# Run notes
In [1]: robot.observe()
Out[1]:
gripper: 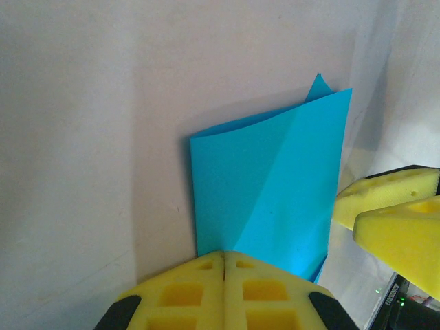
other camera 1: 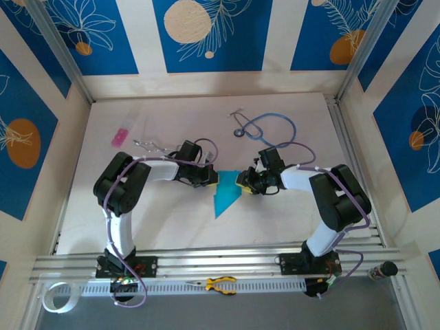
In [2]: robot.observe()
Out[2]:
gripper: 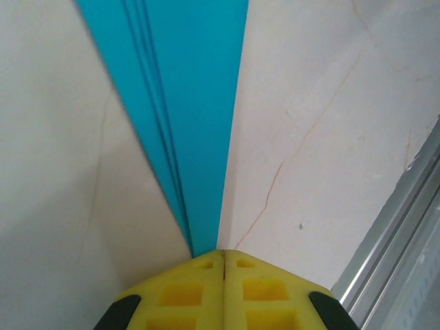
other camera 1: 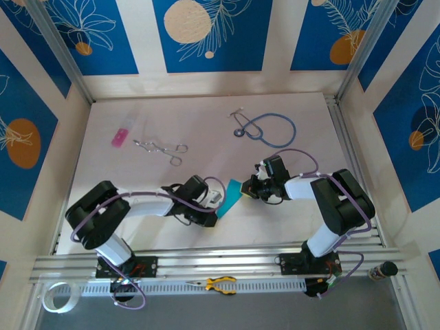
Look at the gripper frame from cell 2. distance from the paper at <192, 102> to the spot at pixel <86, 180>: 0.035 m
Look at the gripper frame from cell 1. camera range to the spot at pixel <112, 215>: 0.063 m
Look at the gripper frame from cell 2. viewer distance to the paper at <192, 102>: 0.078 m
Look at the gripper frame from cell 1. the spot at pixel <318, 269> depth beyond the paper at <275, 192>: 0.051 m
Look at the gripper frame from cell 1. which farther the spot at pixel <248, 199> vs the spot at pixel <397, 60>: the spot at pixel <397, 60>
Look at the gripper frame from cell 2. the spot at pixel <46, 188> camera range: 0.061 m
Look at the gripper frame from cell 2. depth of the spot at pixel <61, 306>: 0.067 m
